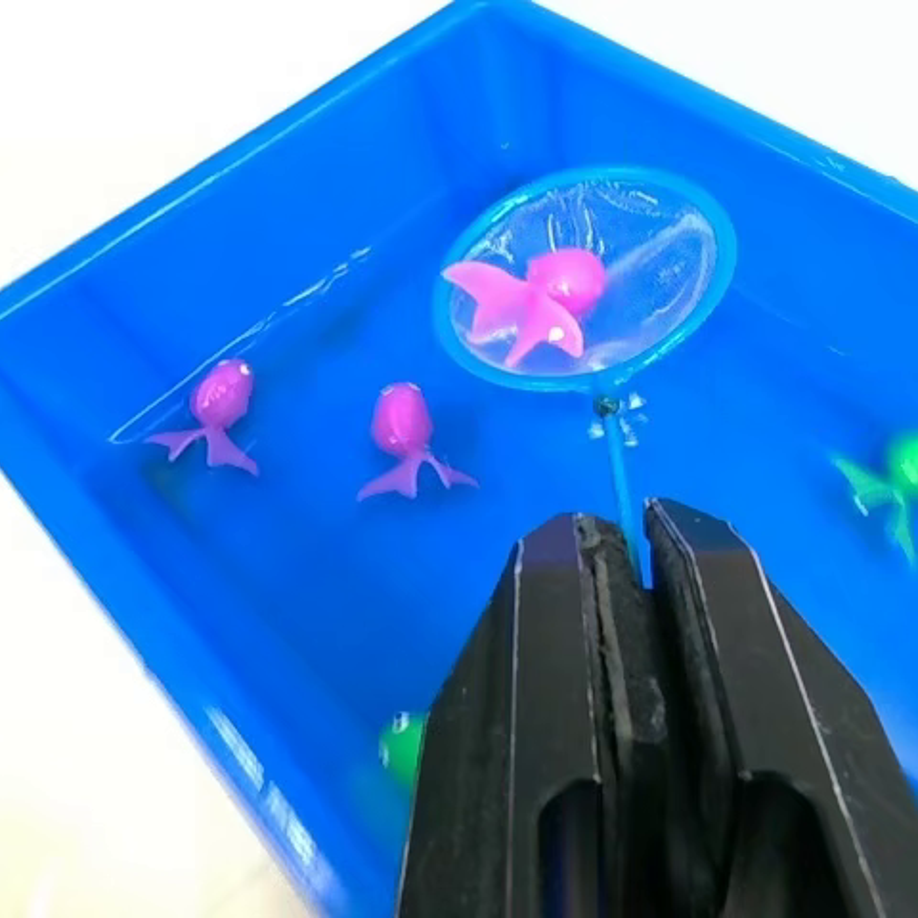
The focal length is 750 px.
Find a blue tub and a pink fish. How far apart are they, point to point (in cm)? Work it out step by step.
Blue tub: at (297, 612), depth ~ 20.6 cm
Pink fish: at (402, 425), depth ~ 21.4 cm
Offset across the image ~ 5.9 cm
Depth offset = 21.4 - 20.6 = 0.8 cm
Distance = sqrt(offset across the image**2 + depth offset**2) = sqrt(5.9**2 + 0.8**2) = 6.0 cm
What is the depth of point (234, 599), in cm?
21.0
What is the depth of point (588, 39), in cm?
22.2
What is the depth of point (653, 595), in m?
0.078
